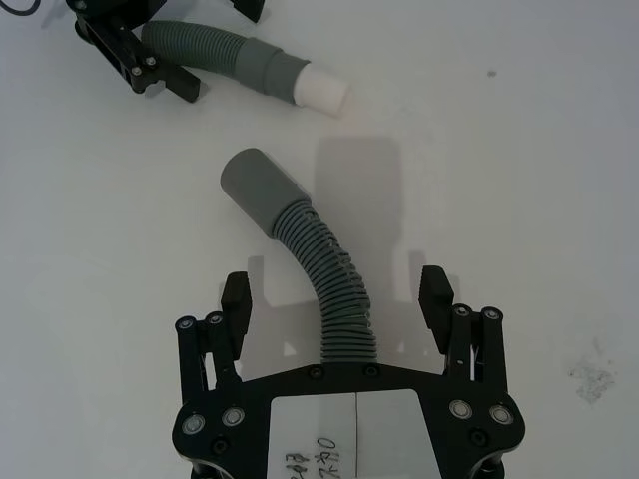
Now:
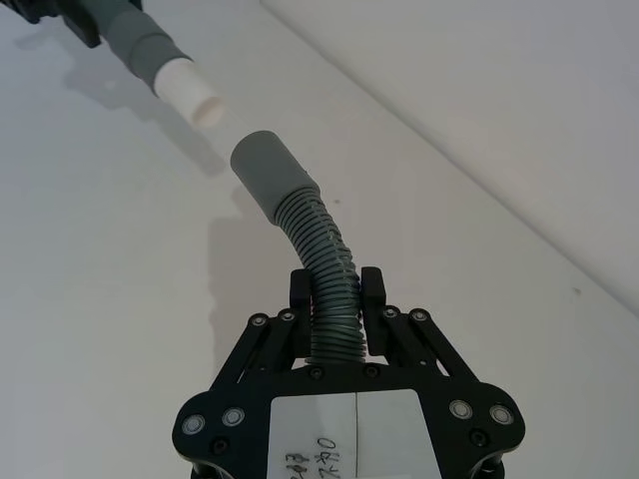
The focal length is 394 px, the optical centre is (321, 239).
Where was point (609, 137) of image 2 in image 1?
out of view
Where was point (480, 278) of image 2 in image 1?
out of view
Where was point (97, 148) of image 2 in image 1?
hidden
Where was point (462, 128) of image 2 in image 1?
out of view
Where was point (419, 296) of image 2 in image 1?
out of view
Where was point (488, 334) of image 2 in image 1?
out of view
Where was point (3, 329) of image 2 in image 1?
[69, 314]
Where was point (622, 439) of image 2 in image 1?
out of view
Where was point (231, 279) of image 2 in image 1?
[347, 212]
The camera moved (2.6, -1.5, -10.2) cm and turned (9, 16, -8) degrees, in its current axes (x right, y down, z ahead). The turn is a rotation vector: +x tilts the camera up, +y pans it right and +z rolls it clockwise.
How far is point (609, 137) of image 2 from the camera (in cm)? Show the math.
Match in image 1: out of view, so can't triangulate
Depth ~ 29.5 cm
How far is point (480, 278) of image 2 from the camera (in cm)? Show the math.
Match in image 1: out of view, so can't triangulate
Depth ~ 33.8 cm
